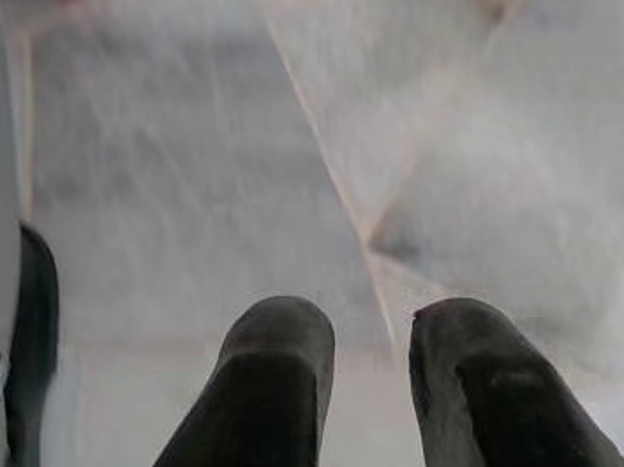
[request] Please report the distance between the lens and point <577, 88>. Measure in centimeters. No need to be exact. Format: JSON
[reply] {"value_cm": 54}
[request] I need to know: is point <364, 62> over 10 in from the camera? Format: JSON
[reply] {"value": true}
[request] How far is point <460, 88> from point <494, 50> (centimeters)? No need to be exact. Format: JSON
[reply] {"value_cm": 4}
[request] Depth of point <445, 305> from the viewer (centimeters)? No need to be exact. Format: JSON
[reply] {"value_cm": 9}
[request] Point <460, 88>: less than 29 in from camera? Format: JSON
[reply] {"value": true}
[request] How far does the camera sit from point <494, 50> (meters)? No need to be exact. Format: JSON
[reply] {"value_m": 0.53}
